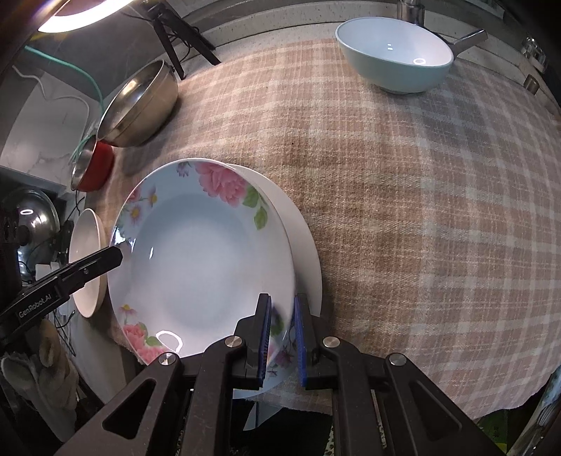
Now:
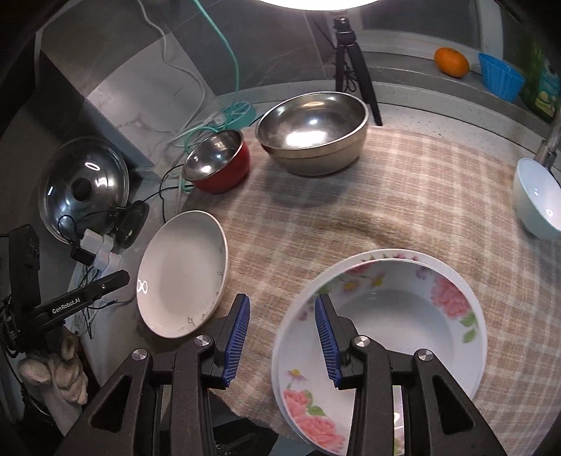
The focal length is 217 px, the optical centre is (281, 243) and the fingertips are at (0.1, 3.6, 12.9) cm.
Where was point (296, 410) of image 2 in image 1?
[137, 343]
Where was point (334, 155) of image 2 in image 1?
[141, 117]
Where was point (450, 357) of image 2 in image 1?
[251, 253]
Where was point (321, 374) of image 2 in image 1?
[148, 303]
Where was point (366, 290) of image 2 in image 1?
[149, 211]
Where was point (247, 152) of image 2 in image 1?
[105, 147]
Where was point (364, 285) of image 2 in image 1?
[145, 207]
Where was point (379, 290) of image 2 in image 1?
[158, 205]
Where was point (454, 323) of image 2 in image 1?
[239, 209]
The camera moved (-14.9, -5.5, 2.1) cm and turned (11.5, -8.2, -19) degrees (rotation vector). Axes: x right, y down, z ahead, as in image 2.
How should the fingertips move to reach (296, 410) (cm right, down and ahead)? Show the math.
In image 1: (137, 343)
Lens distortion: too large to triangulate
Depth ≈ 14.1 cm
Right of the camera ≈ 1.3 cm
Down from the camera ≈ 13.8 cm
Offset = (right, down, depth) − fingertips = (1.3, 13.8, 14.1) − (0.1, 3.6, 12.9) = (1.2, 10.2, 1.2) cm
Between the fingers? no
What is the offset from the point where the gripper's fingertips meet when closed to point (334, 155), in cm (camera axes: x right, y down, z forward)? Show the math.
In image 1: (141, 117)
Lens distortion: too large to triangulate
Depth ≈ 21.3 cm
Right of the camera ≈ 5.6 cm
Down from the camera ≈ -9.5 cm
Offset = (right, down, depth) − fingertips = (5.6, -9.5, 21.3) − (0.1, 3.6, 12.9) = (5.5, -13.1, 8.4) cm
Between the fingers? no
